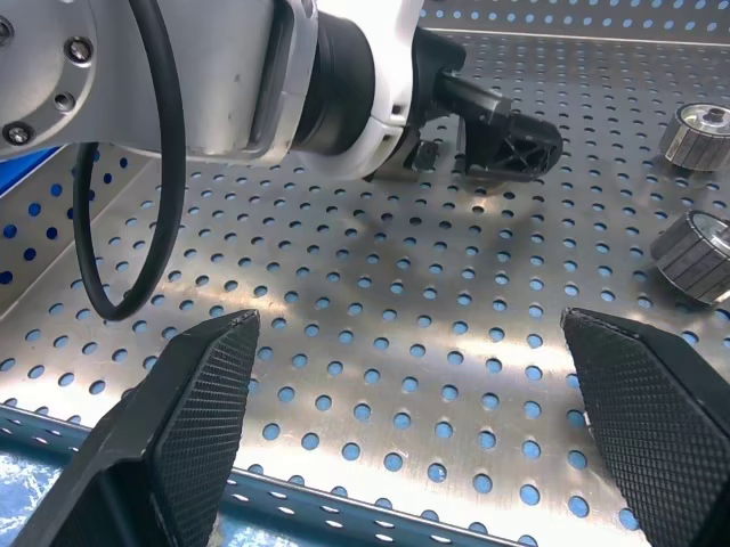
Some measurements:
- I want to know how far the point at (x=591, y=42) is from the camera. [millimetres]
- 385 millimetres
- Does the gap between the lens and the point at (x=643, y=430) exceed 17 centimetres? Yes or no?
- no
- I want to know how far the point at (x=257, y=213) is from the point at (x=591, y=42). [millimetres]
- 330 millimetres
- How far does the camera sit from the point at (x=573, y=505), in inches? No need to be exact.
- 6 inches
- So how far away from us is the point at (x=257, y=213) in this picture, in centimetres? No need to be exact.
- 26 centimetres
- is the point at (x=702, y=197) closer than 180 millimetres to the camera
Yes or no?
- no
